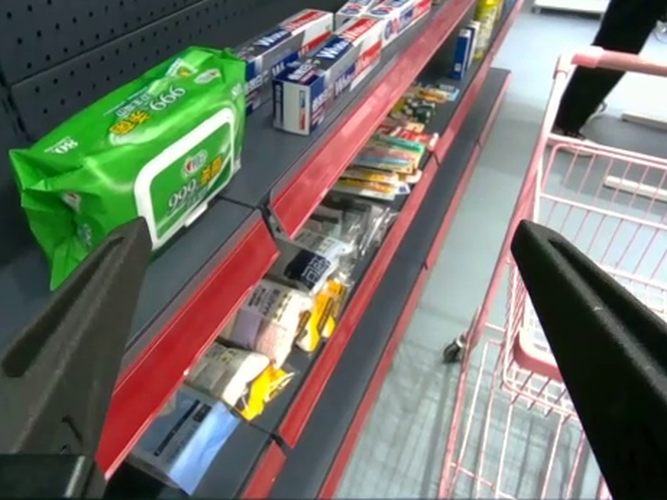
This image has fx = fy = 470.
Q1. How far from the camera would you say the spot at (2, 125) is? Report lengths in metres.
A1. 0.510 metres

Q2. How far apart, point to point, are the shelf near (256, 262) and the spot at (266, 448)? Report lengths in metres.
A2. 0.396 metres

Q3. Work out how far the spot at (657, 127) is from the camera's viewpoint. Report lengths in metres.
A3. 2.389 metres

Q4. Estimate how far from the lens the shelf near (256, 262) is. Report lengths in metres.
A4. 0.404 metres

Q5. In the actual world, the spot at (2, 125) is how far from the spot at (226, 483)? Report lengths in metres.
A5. 0.527 metres

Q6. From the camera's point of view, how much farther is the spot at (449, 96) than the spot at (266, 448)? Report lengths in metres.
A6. 0.801 metres

